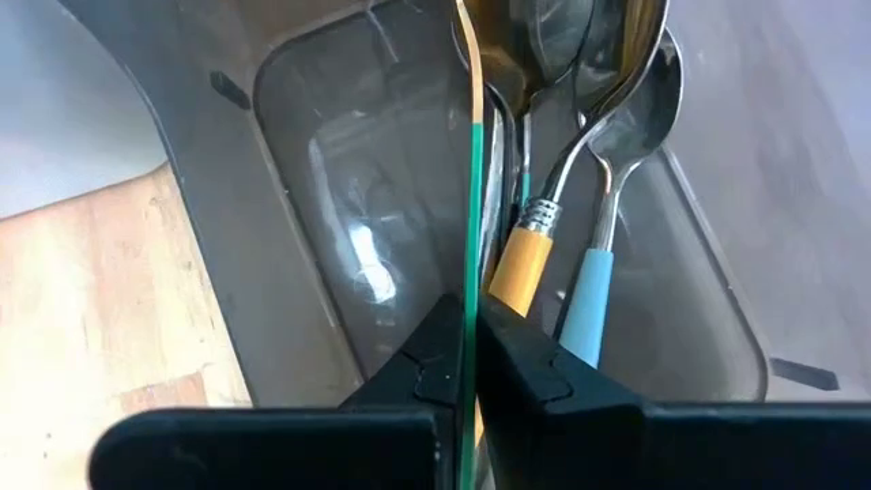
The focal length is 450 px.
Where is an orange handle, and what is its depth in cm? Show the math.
Pixel: (517, 266)
Endpoints: (501, 261), (540, 276)
Span in the image = √((540 − 501)² + (276 − 261)²) = 42 px
Actual span ≈ 1.1 cm
Depth = focal length × actual span ÷ span in the image = 450 × 1.1 ÷ 42 = 11.8 cm
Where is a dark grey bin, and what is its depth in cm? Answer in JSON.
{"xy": [204, 162], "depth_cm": 15.0}
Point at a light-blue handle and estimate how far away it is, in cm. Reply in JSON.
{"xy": [587, 294], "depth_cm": 12.7}
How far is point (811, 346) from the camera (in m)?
0.14
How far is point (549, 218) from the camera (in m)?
0.12
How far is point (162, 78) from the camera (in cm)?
15.1
